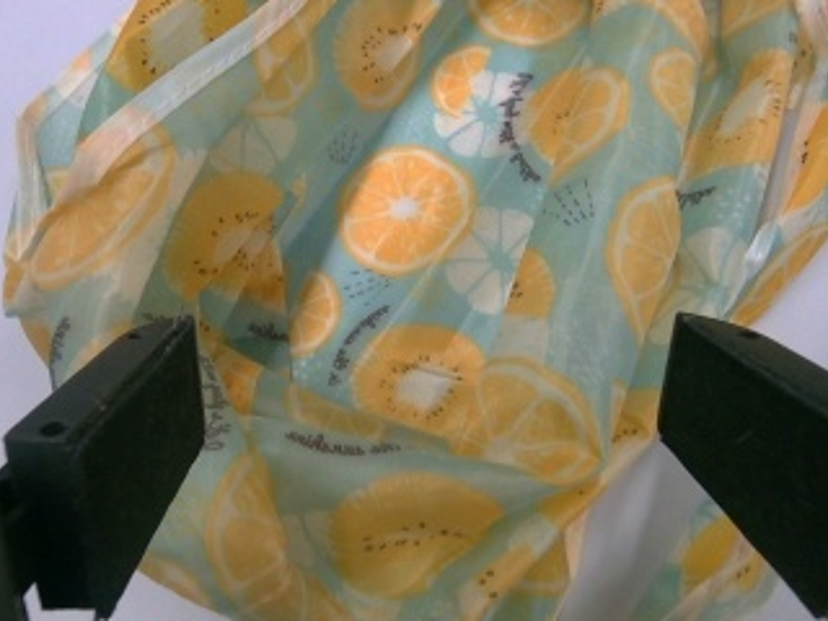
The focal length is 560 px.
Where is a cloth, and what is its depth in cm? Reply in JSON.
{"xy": [433, 190], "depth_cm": 21.5}
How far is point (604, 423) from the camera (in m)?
0.134
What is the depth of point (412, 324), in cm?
20.2
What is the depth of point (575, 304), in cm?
14.3
